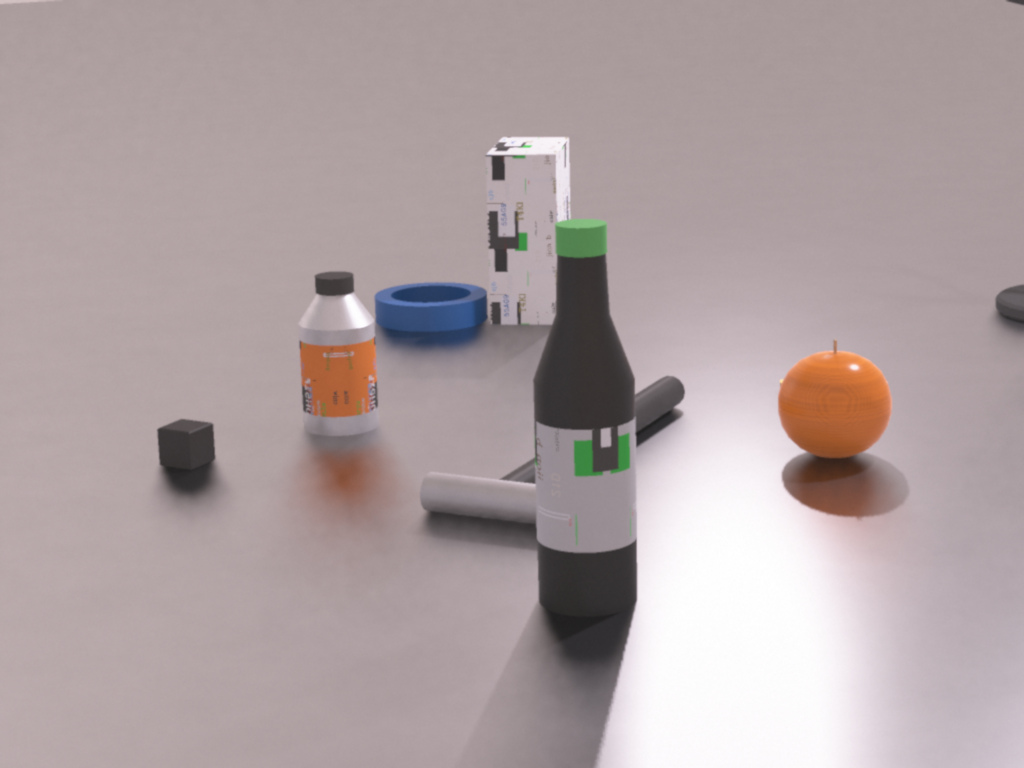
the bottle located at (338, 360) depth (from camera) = 169 cm
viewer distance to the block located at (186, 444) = 162 cm
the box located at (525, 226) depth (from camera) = 202 cm
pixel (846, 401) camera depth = 157 cm
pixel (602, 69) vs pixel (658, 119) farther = pixel (602, 69)
